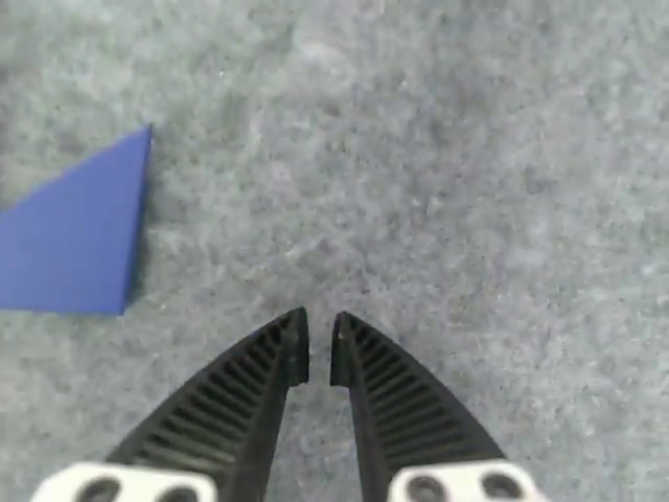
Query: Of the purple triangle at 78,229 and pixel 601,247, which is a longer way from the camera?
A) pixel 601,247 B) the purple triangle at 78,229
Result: A
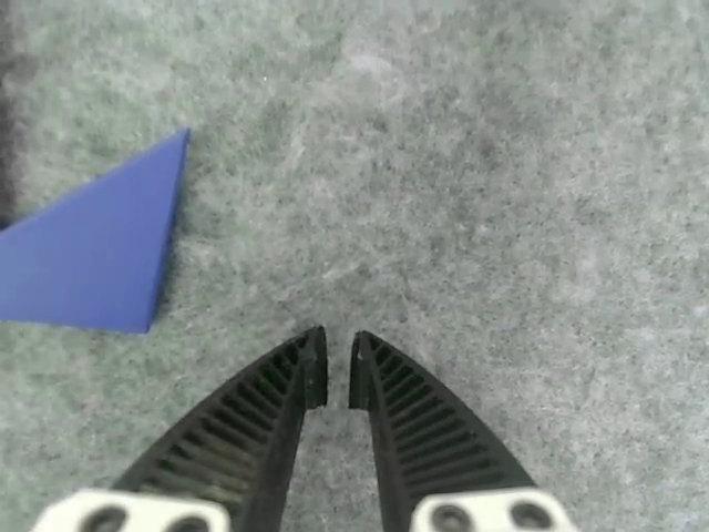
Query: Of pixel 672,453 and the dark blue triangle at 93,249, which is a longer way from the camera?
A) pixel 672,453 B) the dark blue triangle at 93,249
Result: A
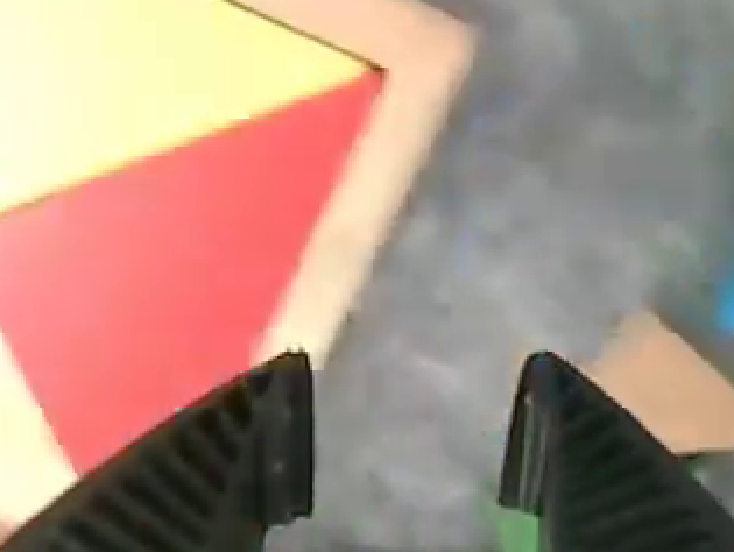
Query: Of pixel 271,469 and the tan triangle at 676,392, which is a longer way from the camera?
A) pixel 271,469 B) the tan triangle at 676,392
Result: B
